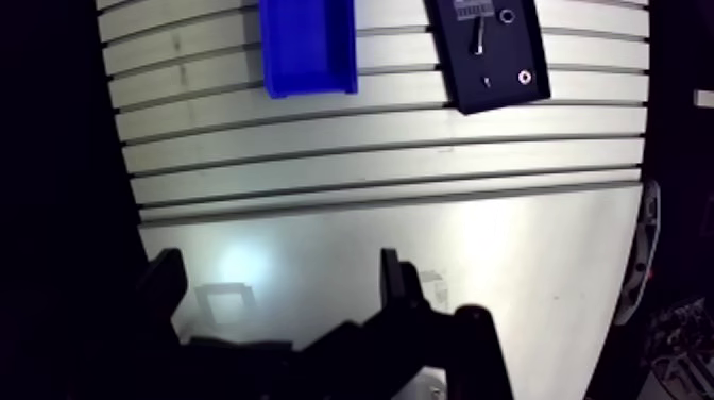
Query: Report the depth value at the surface at (346, 172). Report lengths in m.
Result: Around 0.542 m
Query: Let me know the depth of the surface at (669, 156). Report lengths in m.
Result: Around 1.488 m
Query: Which of these two is further from the camera: the surface at (455, 93), the surface at (673, 227)?
Result: The surface at (673, 227)
